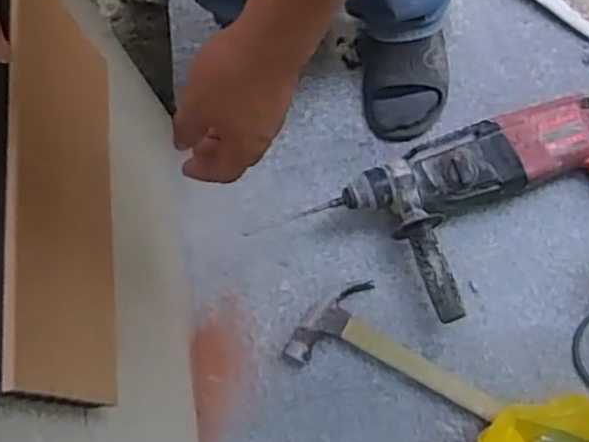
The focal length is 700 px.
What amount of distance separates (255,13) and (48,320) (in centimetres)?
23.5

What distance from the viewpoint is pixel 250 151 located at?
515 millimetres

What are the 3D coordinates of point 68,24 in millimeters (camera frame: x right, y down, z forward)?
(-179, -157, 585)

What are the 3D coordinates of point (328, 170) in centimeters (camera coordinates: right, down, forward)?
(4.7, -6.8, 95.0)

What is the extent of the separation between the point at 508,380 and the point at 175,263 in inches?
17.33

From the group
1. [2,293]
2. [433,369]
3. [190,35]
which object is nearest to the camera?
[2,293]

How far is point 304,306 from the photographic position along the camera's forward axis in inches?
35.00

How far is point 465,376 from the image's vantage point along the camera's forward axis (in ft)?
2.751

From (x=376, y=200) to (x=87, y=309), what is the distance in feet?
1.334

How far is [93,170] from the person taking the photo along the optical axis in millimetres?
592

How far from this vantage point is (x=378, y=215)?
90.6 cm

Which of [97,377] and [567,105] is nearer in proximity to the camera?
[97,377]

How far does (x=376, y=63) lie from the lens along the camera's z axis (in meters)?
0.929

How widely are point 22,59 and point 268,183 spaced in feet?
1.553

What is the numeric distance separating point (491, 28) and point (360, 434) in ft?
1.941

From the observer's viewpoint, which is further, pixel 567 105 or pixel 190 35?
pixel 190 35

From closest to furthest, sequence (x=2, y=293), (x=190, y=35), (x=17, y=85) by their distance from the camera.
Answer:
(x=2, y=293)
(x=17, y=85)
(x=190, y=35)

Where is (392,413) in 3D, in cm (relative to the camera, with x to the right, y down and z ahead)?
(12.0, 23.5, 84.2)

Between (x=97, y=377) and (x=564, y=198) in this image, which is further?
(x=564, y=198)

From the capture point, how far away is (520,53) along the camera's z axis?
966 mm

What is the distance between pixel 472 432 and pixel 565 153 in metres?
0.363

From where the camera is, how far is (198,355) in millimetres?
895

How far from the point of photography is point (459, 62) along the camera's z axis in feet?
3.165
